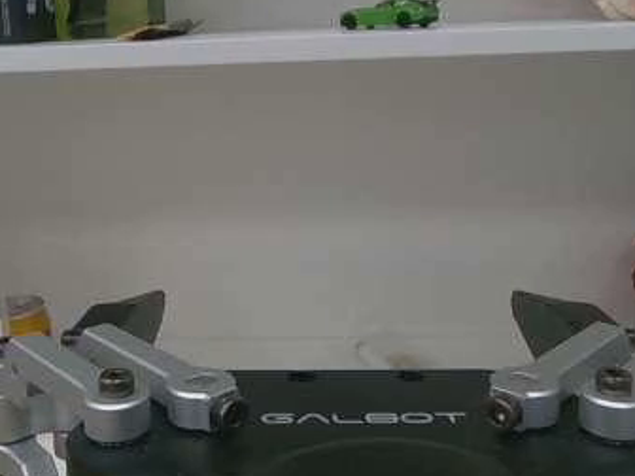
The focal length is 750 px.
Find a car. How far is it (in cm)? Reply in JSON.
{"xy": [390, 16], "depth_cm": 58.5}
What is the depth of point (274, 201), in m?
0.807
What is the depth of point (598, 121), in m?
0.766
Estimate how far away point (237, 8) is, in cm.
77.5
